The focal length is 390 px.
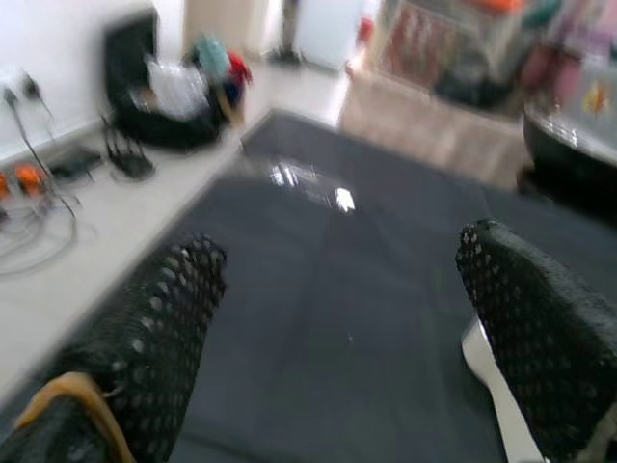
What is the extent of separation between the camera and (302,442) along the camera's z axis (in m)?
0.228

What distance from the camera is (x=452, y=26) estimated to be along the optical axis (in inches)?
34.27

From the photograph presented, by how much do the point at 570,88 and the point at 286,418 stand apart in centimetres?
89.1

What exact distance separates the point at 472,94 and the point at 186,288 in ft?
3.282

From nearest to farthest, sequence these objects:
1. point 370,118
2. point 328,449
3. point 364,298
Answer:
point 328,449 → point 364,298 → point 370,118

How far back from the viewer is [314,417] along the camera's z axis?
24.1 cm

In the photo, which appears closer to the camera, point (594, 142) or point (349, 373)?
point (349, 373)

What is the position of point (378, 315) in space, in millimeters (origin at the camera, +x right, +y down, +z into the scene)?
(58, 74, 323)

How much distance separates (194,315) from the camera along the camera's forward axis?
7.9 cm

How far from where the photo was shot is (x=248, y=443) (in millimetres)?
219

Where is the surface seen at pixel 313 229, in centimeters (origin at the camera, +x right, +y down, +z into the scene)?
(0.5, 0.2, 39.1)

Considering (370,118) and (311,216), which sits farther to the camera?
(370,118)

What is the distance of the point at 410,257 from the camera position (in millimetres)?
397

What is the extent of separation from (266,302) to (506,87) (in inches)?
35.32

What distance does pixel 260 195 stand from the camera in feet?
1.351

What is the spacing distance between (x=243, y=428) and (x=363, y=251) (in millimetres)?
208

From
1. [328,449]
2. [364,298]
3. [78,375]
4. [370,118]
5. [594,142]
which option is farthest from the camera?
[370,118]

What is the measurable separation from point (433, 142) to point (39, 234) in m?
1.067

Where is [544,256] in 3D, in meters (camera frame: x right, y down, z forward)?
(0.046, 0.006, 0.076)

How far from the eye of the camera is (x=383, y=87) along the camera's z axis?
0.940 m

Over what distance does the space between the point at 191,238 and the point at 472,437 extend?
0.846ft

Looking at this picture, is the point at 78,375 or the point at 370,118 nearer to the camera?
the point at 78,375

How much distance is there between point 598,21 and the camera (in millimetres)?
815
